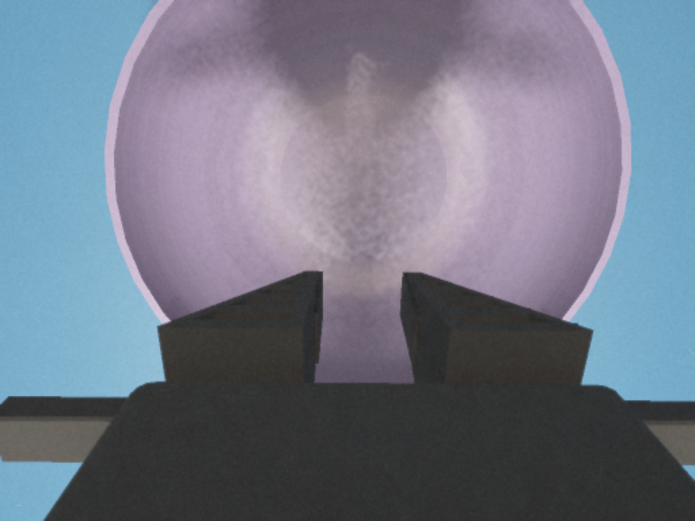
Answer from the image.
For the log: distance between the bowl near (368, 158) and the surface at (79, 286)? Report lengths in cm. 14.7 cm
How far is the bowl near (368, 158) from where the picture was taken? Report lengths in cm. 19.4 cm
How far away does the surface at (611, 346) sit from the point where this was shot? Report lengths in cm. 23.1 cm
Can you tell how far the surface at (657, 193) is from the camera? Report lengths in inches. 8.0 in
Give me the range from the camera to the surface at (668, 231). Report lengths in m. 0.211 m
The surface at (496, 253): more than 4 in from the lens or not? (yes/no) Yes
